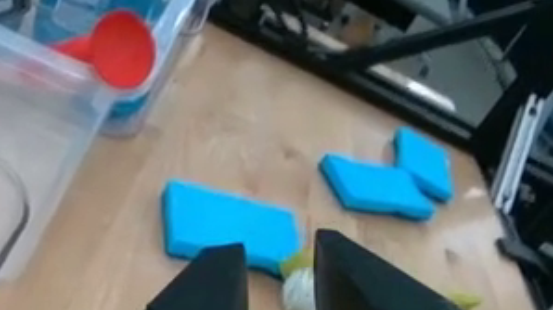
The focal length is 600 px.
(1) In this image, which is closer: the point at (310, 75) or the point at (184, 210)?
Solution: The point at (184, 210) is closer to the camera.
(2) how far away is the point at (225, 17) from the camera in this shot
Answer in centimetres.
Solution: The depth is 75.2 cm.
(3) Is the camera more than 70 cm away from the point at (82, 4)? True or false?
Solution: false
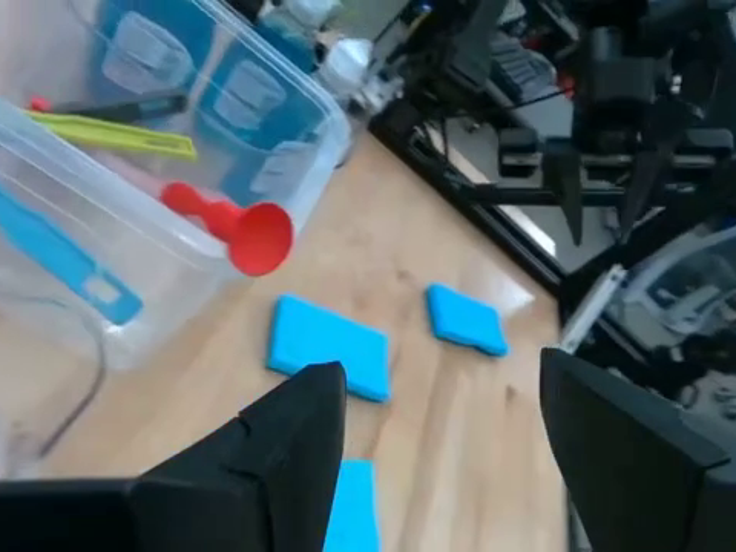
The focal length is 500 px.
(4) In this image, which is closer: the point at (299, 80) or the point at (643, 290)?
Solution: The point at (299, 80) is closer to the camera.
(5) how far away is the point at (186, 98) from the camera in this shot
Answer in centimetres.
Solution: The depth is 34.0 cm.
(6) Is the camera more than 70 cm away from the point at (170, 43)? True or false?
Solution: false
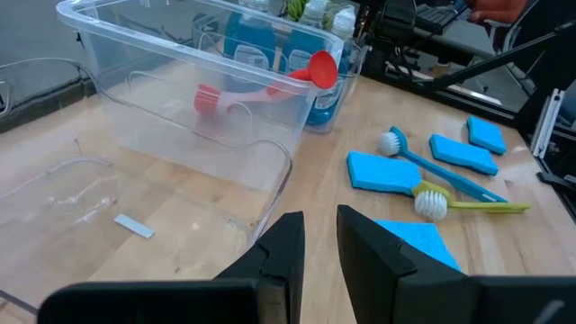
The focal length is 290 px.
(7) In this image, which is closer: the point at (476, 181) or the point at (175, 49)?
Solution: The point at (175, 49) is closer to the camera.
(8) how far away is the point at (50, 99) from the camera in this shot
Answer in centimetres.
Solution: The depth is 36.8 cm.
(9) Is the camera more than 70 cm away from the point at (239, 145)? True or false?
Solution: false
